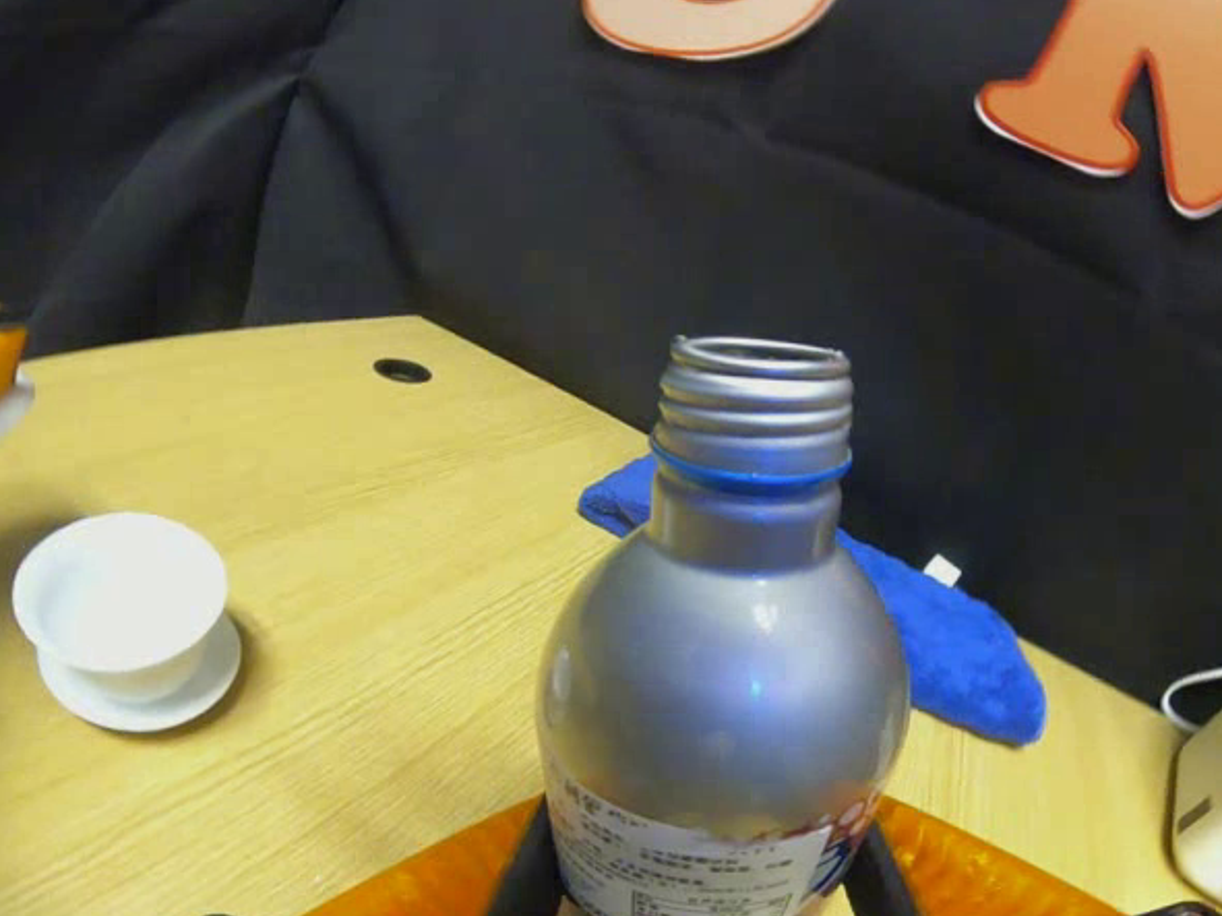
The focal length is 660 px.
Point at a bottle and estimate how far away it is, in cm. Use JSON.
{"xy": [728, 660], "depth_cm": 8.2}
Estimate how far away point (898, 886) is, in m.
0.097
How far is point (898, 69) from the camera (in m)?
0.347
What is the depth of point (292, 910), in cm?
14.0
